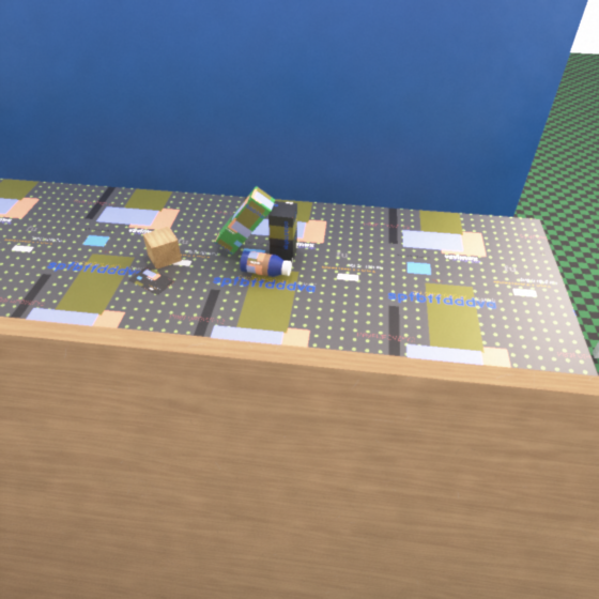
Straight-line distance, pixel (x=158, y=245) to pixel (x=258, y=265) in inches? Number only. 8.5
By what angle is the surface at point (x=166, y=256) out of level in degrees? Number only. 90
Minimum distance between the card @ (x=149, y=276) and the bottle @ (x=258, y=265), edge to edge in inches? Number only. 5.5
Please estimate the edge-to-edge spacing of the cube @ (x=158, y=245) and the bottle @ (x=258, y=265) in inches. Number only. 5.6
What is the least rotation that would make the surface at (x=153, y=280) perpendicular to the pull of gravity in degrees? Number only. 0
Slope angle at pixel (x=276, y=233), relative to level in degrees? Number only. 90
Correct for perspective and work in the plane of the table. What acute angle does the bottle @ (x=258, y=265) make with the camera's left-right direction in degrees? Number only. 14
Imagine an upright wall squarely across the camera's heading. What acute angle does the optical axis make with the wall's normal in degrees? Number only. 43
